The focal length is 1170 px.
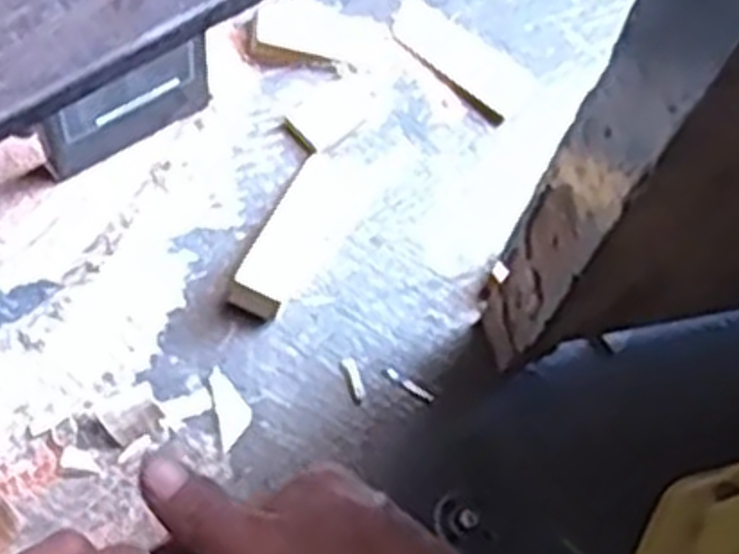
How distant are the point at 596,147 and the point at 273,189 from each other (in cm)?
23.9

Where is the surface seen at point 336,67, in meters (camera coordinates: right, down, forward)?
(-0.020, -0.124, 0.696)

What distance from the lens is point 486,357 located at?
63.2 centimetres

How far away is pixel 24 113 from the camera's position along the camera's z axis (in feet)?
1.310

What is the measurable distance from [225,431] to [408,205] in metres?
0.168

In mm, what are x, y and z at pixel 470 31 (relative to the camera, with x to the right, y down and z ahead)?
(60, -148, 719)

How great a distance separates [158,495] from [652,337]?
31.5 centimetres

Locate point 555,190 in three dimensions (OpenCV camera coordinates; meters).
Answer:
(0.080, -0.037, 0.520)

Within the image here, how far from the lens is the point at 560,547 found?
1.719 ft

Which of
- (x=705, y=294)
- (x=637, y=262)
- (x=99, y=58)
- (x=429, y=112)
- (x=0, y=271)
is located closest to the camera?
(x=99, y=58)

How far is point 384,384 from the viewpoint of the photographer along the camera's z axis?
62.2 cm

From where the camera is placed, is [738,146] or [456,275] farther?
[456,275]

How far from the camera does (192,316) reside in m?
0.626

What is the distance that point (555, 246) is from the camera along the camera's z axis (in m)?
0.534

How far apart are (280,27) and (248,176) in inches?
3.90

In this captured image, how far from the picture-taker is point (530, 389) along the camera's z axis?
0.632 meters

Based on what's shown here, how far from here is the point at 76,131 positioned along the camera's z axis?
0.614 metres

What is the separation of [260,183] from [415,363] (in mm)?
134

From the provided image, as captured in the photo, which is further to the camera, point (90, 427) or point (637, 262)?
point (90, 427)

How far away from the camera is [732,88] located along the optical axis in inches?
15.36

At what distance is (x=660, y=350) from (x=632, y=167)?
0.223 meters

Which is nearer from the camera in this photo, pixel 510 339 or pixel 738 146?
pixel 738 146

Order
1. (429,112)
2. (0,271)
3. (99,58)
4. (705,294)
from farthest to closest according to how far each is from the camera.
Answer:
(429,112)
(0,271)
(705,294)
(99,58)
